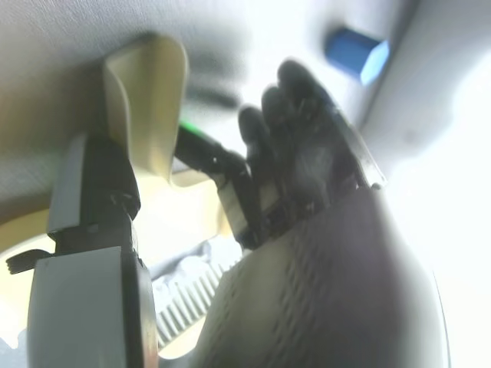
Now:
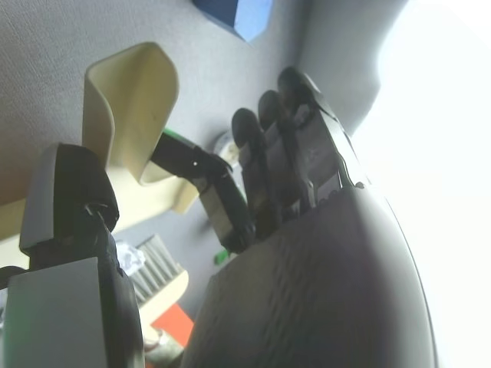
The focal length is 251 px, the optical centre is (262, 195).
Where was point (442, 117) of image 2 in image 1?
out of view
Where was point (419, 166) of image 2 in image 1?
out of view
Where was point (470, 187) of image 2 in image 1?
out of view
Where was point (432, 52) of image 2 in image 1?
out of view
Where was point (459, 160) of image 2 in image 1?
out of view
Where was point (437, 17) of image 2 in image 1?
out of view
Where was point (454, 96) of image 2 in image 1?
out of view
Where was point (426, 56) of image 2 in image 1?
out of view
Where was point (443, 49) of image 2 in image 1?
out of view
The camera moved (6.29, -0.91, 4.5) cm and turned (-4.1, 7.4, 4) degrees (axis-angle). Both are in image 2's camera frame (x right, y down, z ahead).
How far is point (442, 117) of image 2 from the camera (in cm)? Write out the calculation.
In image 1: out of view, so can't triangulate
Depth ≈ 25.0 cm
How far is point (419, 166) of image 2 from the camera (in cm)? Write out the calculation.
In image 1: out of view, so can't triangulate
Depth ≈ 29.8 cm
